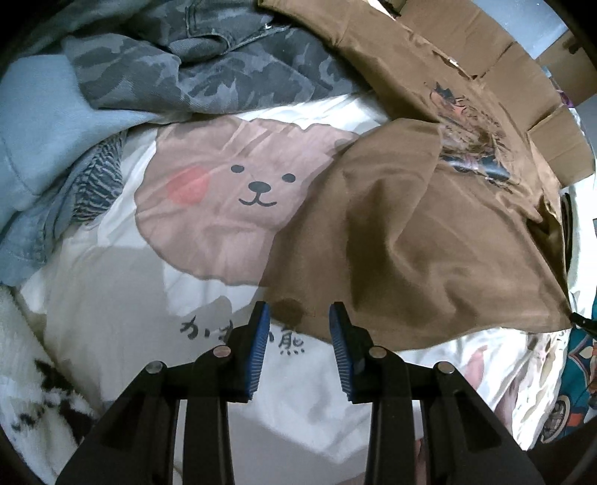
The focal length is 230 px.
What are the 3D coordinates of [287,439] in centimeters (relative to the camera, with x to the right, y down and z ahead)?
(-1.0, 17.5, 15.6)

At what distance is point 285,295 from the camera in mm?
162

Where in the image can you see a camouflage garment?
(209, 78)

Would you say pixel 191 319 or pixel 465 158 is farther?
pixel 465 158

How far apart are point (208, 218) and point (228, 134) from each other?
0.08 meters

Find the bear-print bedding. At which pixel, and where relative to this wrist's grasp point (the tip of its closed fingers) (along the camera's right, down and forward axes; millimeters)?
(224, 208), offset (-58, -66, 43)

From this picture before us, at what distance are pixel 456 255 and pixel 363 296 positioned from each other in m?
0.11

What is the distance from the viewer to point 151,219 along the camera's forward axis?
16.0 cm

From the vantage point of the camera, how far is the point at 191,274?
16.1 cm

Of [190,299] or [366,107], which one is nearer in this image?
[190,299]

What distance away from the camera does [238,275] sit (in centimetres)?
17.0

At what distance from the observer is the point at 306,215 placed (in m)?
0.17

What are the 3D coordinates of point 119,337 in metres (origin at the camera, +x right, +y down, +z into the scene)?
(-0.147, 0.073, 0.136)

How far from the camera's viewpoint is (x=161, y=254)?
6.23 inches

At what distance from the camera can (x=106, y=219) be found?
14.8 centimetres

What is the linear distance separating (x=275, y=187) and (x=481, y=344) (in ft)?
0.94

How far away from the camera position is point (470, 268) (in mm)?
188

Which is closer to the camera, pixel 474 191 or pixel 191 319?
pixel 191 319

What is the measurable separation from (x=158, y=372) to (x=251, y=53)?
260 mm
